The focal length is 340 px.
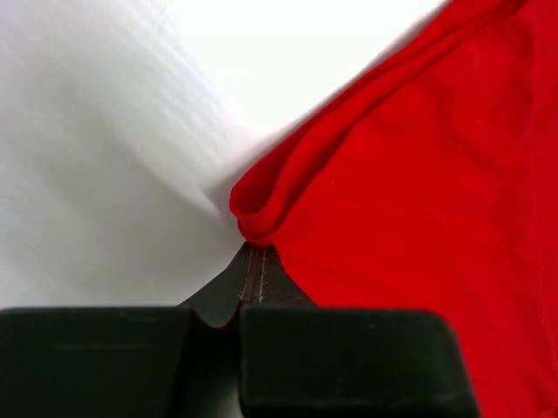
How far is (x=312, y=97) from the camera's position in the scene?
0.446 ft

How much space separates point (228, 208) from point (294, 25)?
7.6 cm

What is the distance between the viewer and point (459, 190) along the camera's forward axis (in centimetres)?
17.1

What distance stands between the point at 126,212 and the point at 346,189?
9.4 cm

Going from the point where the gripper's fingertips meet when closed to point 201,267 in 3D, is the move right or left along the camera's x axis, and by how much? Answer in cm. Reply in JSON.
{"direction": "left", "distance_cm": 2.7}

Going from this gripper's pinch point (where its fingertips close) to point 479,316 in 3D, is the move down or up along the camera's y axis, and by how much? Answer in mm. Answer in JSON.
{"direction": "down", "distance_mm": 50}

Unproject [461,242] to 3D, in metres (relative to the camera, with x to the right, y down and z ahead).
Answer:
(0.104, 0.017, 0.188)

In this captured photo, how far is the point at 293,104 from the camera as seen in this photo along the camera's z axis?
13.5 cm

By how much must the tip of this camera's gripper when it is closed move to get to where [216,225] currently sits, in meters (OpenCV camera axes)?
(-0.019, -0.011, 0.001)

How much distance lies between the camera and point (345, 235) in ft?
0.543

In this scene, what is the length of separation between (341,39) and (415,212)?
9.0 centimetres

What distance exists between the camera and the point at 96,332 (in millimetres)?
33

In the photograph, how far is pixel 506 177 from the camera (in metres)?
0.172

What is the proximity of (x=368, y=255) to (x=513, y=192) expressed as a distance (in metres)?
0.084

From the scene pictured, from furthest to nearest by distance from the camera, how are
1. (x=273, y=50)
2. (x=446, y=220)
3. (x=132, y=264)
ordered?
1. (x=446, y=220)
2. (x=132, y=264)
3. (x=273, y=50)

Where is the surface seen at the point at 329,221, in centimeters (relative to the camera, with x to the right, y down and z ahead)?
(2.6, 0.4, 15.9)

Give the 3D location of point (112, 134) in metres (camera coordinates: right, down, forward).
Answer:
(-0.058, -0.028, 0.123)

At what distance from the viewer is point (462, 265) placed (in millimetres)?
195

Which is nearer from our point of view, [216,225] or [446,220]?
[216,225]

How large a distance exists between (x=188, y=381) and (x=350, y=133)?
0.124 meters

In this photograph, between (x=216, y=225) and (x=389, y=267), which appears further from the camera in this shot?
(x=389, y=267)

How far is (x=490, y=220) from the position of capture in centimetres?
18.5

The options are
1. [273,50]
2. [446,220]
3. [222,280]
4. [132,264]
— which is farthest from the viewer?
[446,220]

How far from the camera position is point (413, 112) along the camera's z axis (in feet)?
0.487

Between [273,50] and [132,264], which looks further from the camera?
[132,264]

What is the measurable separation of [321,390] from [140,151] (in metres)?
0.118

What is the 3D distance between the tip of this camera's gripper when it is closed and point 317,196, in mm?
35
